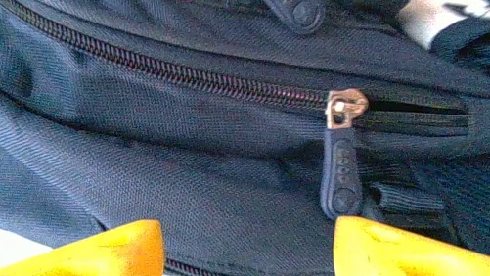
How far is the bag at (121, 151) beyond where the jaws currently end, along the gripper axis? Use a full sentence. The along-axis distance from the fingertips to the bag at (121, 151) works out to 0.036 m.
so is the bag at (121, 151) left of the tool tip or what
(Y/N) Y
